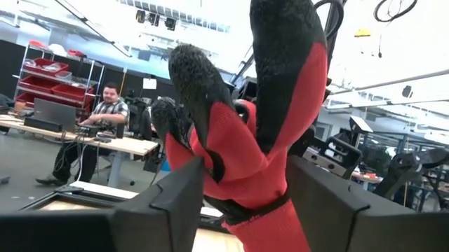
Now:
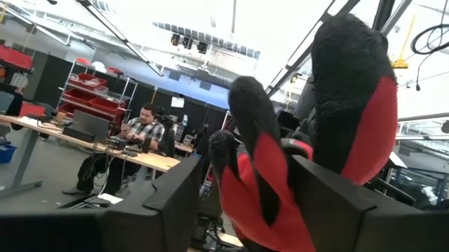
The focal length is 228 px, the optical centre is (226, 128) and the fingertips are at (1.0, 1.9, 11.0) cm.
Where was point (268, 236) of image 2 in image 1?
[217, 190]
